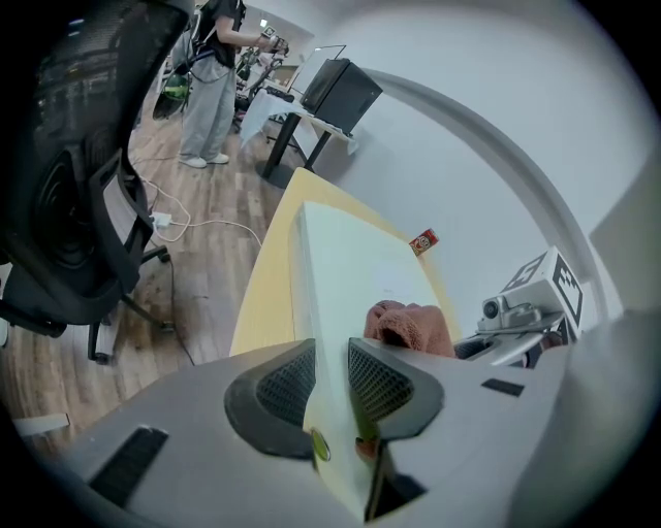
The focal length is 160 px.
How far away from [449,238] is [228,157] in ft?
7.01

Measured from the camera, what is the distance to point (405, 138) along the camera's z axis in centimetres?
101.6

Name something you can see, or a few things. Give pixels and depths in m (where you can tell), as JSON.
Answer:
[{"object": "cloth", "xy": [411, 327], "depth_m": 0.081}, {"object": "person", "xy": [212, 77]}]

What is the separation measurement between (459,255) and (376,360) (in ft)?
3.54

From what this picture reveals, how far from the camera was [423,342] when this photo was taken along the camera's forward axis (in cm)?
8.0

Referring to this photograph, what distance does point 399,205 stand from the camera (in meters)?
1.13

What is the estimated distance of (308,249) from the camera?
0.15 m

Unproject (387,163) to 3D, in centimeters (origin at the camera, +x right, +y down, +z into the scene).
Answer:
(47.7, -85.1, 116.1)

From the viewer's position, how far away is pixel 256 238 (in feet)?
3.45

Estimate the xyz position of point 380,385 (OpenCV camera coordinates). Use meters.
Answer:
(0.029, 0.072, 0.076)

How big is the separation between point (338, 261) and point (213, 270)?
93.4 cm

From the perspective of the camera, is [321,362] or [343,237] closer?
[321,362]

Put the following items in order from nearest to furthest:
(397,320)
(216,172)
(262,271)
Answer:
(397,320) < (262,271) < (216,172)

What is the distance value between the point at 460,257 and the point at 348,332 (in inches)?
41.77

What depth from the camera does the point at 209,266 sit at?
0.77 metres

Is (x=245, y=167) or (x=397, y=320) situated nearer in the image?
(x=397, y=320)

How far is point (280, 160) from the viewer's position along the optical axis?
1682 millimetres

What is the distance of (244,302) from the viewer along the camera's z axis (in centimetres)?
13.6
